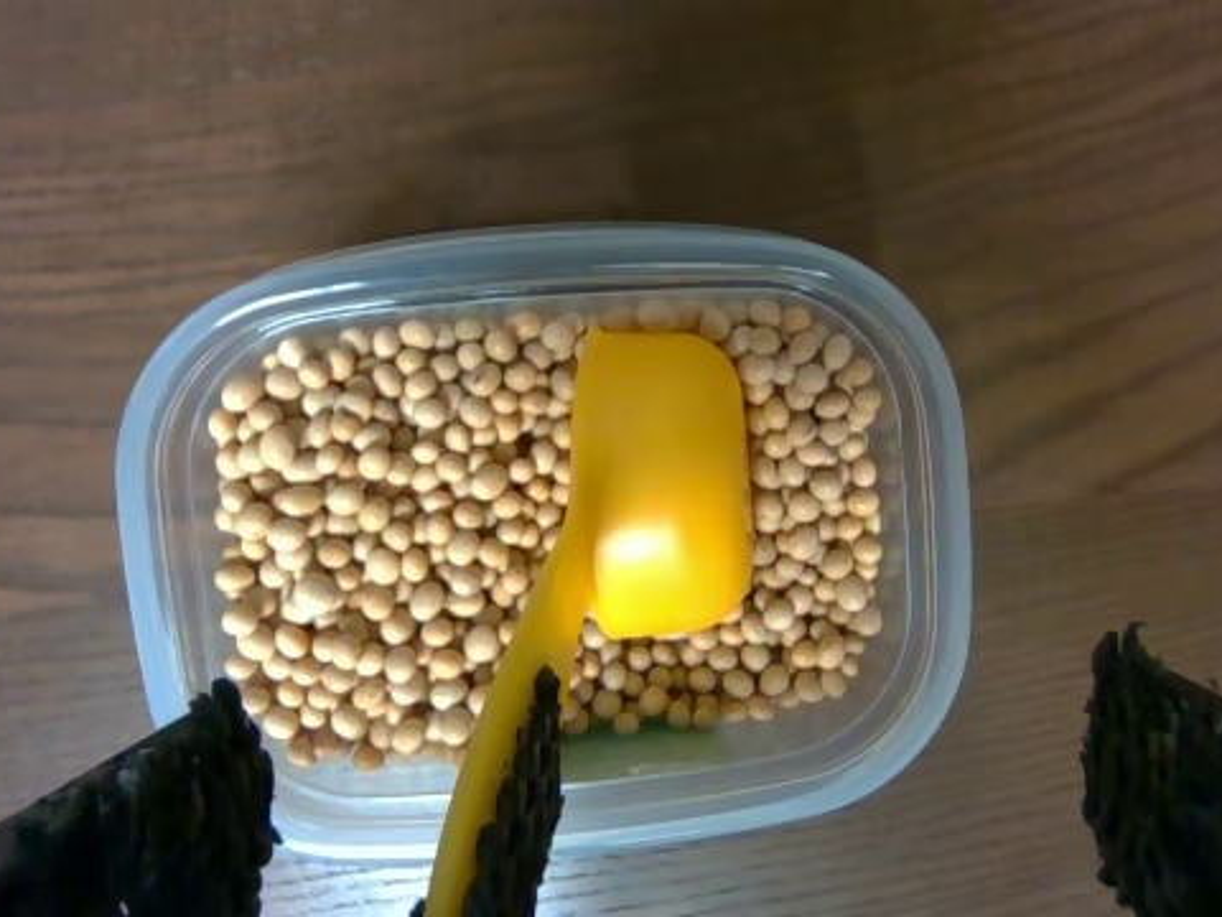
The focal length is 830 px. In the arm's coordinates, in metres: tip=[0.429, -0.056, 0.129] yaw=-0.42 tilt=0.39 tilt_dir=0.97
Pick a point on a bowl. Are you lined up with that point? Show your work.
Bowl: at (663, 785)
Going straight down, the gripper lands at: (628, 621)
Gap right in the image ≈ 0.008 m
Gap up in the image ≈ -0.037 m
Image right, in the arm's axes = (cos(yaw), sin(yaw)) = (cos(-0.42), sin(-0.42)) = (0.913, -0.408)
Image up, in the arm's axes = (-sin(yaw), cos(yaw)) = (0.408, 0.913)
Move = gap right * image right + gap up * image up = 0.008 * (0.913, -0.408) + (-0.037) * (0.408, 0.913) = (-0.008, -0.037) m
Goal = tip + move = (0.429, -0.056) + (-0.008, -0.037) = (0.421, -0.093) m
Length of the move = sqrt((-0.008)^2 + (-0.037)^2) = 0.038 m
Lined up (within 0.02 m)? 0.038 >= 0.02, so no
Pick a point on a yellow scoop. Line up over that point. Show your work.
Yellow scoop: at (645, 564)
Going straight down, the gripper lands at: (628, 621)
Gap right in the image ≈ 0.003 m
Gap up in the image ≈ 0.011 m
Image right, in the arm's axes = (cos(yaw), sin(yaw)) = (cos(-0.42), sin(-0.42)) = (0.913, -0.408)
Image up, in the arm's axes = (-sin(yaw), cos(yaw)) = (0.408, 0.913)
Move = gap right * image right + gap up * image up = 0.003 * (0.913, -0.408) + 0.011 * (0.408, 0.913) = (0.007, 0.009) m
Goal = tip + move = (0.429, -0.056) + (0.007, 0.009) = (0.436, -0.047) m
Length of the move = sqrt(0.007^2 + 0.009^2) = 0.011 m
Lined up before moving (within 0.02 m)? 0.011 < 0.02, so yes
